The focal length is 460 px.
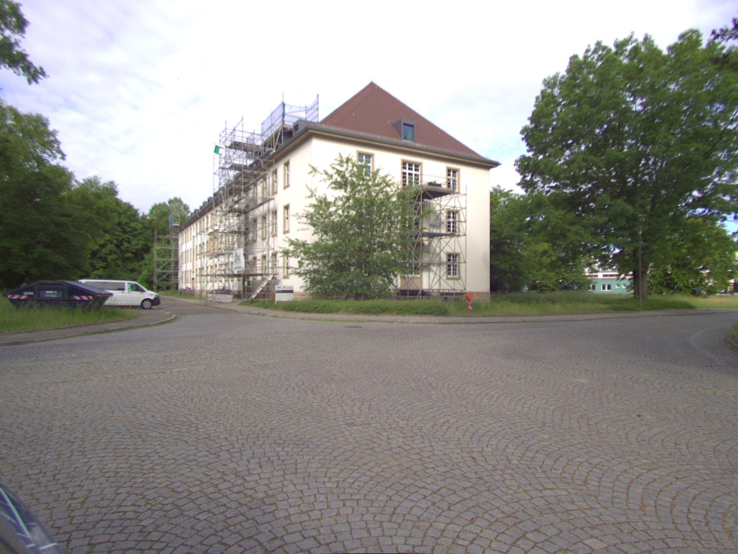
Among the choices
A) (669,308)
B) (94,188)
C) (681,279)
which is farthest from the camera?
(94,188)

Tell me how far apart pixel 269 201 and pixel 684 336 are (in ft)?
107

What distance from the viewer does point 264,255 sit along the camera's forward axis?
41.2m

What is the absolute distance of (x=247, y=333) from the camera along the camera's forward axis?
45.4 feet

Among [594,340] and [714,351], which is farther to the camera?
[594,340]

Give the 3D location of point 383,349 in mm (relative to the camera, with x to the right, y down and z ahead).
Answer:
(329, 1618, 10545)

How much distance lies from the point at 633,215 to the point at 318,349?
25622mm

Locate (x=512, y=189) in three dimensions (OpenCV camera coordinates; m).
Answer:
(16.20, -9.55, 51.74)

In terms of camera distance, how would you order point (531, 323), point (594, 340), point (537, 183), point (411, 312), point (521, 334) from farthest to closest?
point (537, 183), point (411, 312), point (531, 323), point (521, 334), point (594, 340)

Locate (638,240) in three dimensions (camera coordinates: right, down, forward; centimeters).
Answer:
(1750, -232, 2962)

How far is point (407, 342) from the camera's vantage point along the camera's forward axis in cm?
1220

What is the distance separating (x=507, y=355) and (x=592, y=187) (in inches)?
1027

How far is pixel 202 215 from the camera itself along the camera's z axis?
6752cm

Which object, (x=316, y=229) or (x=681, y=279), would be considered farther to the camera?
(x=681, y=279)

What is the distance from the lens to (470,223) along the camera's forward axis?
39069 millimetres

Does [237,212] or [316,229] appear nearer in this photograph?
[316,229]

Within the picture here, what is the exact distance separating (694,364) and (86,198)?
2335 inches

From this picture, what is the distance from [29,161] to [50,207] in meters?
12.1

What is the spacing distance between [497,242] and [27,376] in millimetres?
48888

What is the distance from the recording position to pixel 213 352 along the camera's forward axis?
398 inches

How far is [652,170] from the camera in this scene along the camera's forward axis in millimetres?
29241

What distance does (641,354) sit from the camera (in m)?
10.1

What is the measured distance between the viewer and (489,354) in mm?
9987
